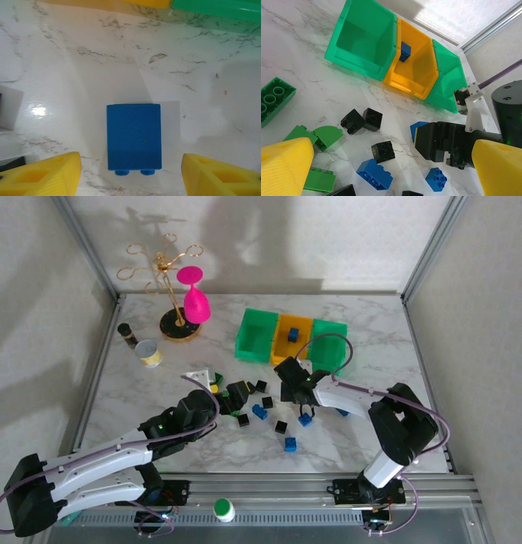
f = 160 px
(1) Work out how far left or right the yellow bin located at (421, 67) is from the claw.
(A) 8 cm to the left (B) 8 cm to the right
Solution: B
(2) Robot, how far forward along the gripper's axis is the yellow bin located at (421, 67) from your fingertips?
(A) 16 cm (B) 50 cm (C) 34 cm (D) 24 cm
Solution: C
